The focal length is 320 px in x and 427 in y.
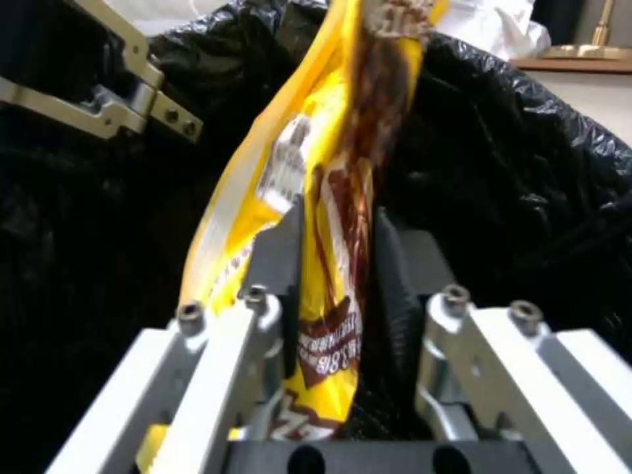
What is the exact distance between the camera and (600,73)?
61.3 cm

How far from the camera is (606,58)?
64.3 centimetres

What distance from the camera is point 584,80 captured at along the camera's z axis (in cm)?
63.4

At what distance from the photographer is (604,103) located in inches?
24.03

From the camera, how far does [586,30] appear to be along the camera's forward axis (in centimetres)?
84.7

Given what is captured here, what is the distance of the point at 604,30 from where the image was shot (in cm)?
71.2

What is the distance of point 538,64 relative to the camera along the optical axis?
699 mm

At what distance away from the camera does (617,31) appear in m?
0.808

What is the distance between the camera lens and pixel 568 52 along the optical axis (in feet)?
2.257
